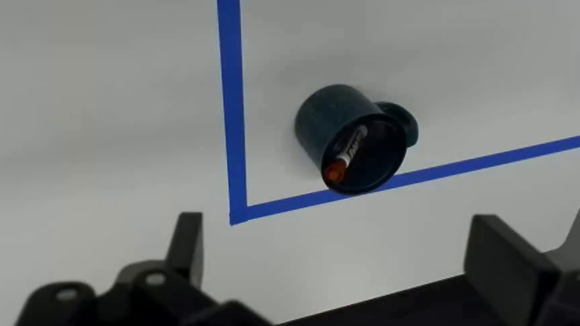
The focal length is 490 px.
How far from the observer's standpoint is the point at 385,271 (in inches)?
32.45

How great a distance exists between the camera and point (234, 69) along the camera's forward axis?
534 mm

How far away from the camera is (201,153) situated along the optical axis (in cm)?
57.6

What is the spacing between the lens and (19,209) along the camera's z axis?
530 millimetres

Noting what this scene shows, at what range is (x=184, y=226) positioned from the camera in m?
0.143

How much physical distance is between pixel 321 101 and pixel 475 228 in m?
0.419

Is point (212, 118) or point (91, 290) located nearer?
point (91, 290)

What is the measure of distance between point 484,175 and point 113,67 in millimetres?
562

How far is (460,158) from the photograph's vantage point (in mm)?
732

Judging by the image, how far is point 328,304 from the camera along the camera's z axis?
32.35 inches

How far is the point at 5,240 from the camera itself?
21.48 inches

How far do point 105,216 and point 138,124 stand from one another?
132mm

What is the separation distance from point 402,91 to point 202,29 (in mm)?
268

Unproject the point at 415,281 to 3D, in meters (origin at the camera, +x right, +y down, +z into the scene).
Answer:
(0.213, 0.205, 0.868)

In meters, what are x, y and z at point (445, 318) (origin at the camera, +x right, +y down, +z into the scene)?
(0.768, 0.775, 2.529)

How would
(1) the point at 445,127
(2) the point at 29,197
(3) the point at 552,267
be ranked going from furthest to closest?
(1) the point at 445,127, (2) the point at 29,197, (3) the point at 552,267

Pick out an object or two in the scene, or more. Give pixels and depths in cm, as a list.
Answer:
- flat white table (42, 133): 49.3 cm
- speckled dark teal cup (328, 120): 53.9 cm

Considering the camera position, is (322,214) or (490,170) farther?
(490,170)
